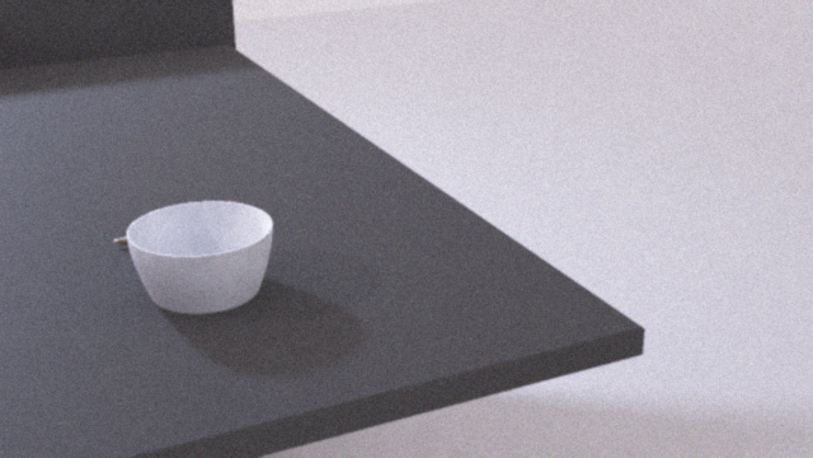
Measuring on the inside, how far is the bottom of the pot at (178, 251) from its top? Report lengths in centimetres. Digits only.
6.3
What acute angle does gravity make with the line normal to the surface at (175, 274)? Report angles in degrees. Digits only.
80
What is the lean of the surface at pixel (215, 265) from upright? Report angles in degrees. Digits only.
7
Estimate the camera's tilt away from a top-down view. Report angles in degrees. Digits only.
67
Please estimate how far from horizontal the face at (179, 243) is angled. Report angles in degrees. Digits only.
74
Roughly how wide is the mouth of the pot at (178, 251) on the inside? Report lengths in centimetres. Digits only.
13.3
